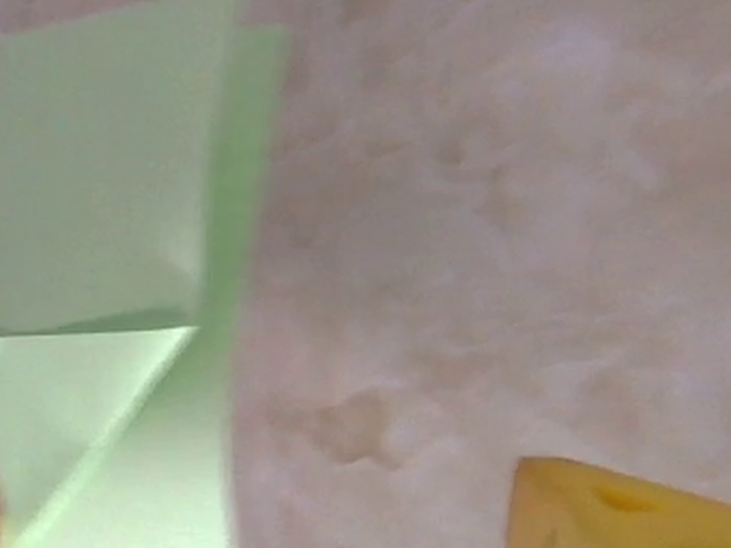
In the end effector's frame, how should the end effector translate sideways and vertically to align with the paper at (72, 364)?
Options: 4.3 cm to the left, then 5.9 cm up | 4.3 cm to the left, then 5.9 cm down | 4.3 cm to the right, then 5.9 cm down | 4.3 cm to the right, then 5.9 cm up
4.3 cm to the left, then 5.9 cm down
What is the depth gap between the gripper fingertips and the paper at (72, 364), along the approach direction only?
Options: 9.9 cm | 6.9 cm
9.9 cm
